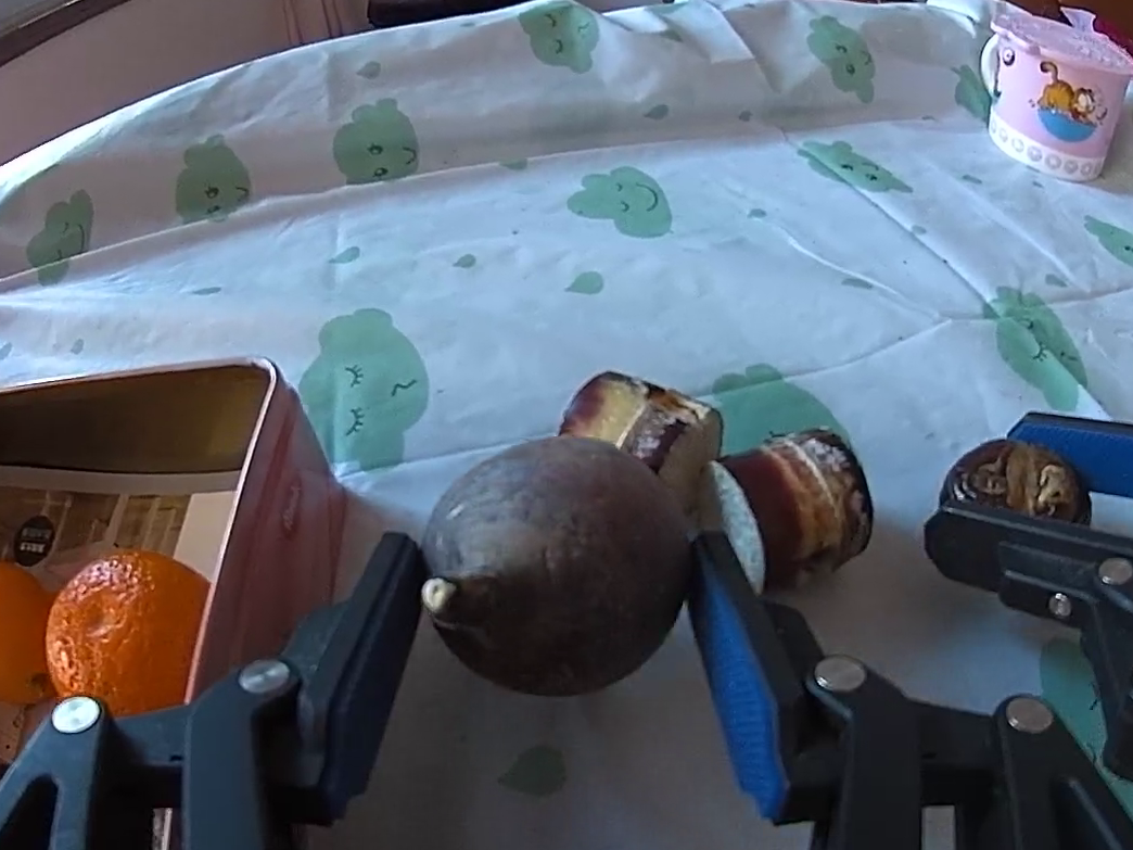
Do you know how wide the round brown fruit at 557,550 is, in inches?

about 1.8 inches

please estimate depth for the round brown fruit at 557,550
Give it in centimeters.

about 10.0 centimeters

